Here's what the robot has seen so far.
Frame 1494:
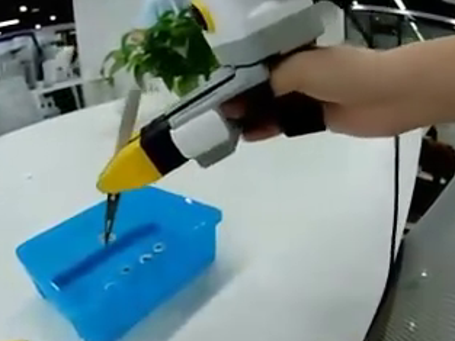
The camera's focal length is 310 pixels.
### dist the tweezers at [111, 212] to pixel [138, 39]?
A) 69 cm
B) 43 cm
A

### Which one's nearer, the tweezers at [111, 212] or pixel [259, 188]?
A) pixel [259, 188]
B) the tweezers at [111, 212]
B

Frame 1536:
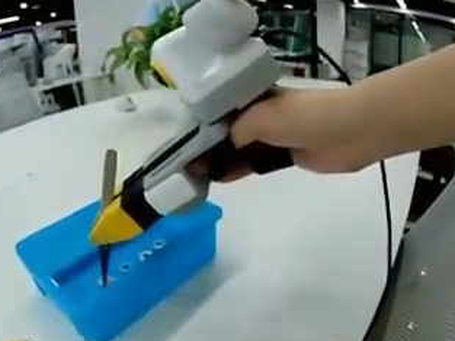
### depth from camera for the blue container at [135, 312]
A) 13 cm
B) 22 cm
B

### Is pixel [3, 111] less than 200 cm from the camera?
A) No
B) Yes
B

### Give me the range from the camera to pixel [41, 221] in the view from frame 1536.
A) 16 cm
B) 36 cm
B

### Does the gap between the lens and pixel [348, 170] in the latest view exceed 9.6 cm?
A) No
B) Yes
B

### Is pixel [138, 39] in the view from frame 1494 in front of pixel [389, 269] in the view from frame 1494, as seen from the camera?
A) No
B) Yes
A

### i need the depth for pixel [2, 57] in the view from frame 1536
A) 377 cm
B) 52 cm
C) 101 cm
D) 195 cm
A

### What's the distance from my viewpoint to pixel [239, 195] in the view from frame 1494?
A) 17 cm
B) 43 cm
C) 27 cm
B

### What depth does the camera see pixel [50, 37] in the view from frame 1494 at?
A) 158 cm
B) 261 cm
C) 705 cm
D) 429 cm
D

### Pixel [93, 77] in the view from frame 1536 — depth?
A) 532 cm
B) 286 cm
B

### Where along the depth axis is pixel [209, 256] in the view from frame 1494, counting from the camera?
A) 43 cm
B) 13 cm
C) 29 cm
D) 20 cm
C

